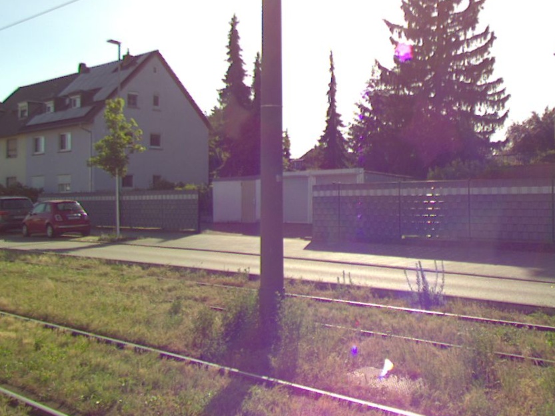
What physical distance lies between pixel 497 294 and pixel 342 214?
11451 millimetres

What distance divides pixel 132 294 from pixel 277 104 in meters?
5.64

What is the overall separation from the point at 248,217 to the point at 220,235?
3.76m

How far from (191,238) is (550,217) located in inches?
605

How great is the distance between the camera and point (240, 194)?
3243cm

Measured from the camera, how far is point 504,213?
17738 millimetres

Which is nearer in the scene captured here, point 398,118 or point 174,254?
point 174,254

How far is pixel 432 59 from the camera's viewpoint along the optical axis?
4521 centimetres

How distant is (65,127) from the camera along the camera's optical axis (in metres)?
47.2

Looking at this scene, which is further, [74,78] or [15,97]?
[15,97]

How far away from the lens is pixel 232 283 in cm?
1193

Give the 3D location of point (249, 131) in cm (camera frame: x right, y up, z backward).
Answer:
(-172, 483, -4311)

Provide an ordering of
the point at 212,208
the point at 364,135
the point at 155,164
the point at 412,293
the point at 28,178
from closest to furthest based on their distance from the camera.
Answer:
the point at 412,293 < the point at 212,208 < the point at 155,164 < the point at 28,178 < the point at 364,135

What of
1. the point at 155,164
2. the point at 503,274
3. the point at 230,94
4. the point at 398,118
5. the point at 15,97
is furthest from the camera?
the point at 15,97

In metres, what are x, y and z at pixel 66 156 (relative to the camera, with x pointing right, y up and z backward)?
(-14.41, 3.50, -47.99)

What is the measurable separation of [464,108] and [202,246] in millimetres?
25128

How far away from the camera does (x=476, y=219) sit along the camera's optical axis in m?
18.4

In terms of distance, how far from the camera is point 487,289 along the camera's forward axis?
11.8 m

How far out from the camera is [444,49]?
4442cm

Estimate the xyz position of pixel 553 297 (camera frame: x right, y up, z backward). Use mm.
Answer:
(4496, -1435, -10474)

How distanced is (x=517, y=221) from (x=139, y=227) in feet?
60.2

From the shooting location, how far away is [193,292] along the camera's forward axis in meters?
11.3

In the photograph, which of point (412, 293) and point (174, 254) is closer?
point (412, 293)
